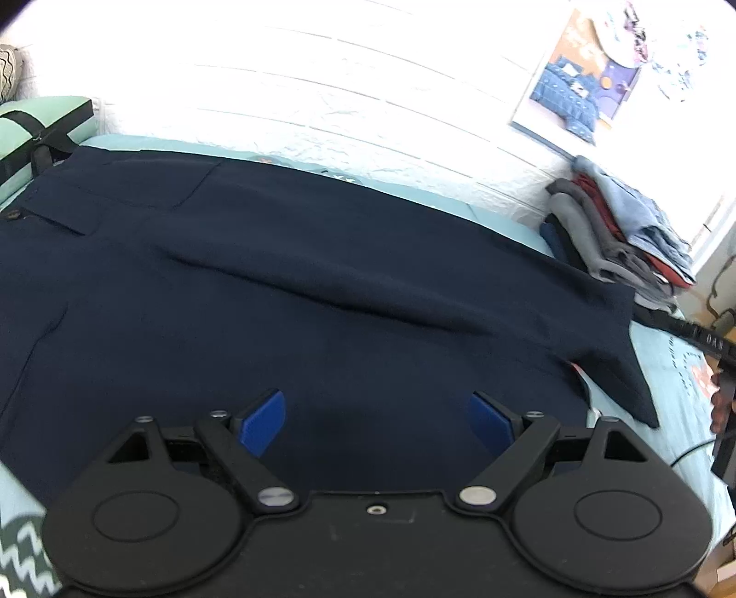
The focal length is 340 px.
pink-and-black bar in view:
0
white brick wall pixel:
column 322, row 93
